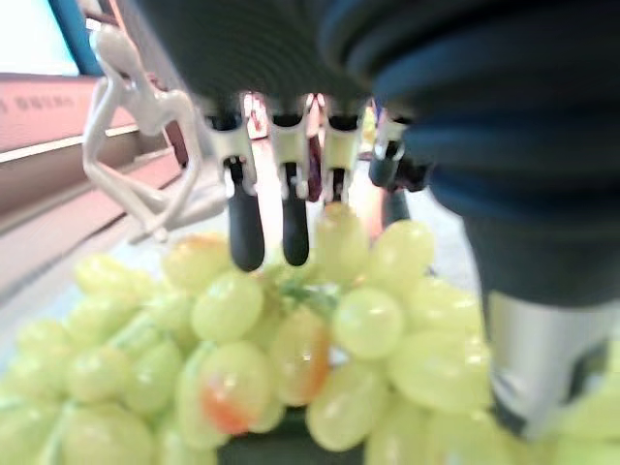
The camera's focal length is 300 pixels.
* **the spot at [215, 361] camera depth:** 12 cm
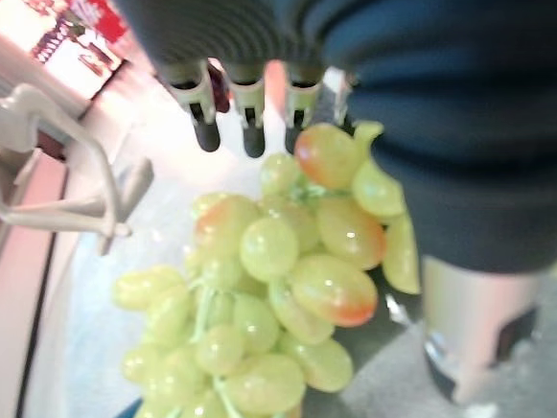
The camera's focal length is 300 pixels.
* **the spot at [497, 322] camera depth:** 6 cm
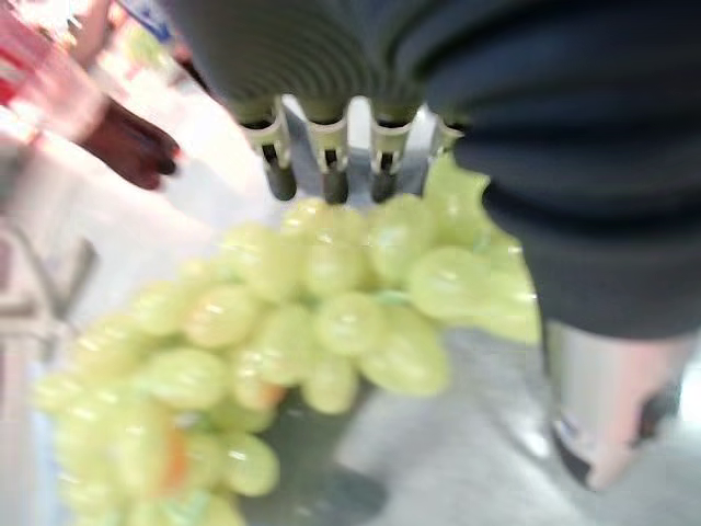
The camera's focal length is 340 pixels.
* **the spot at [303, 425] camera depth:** 16 cm
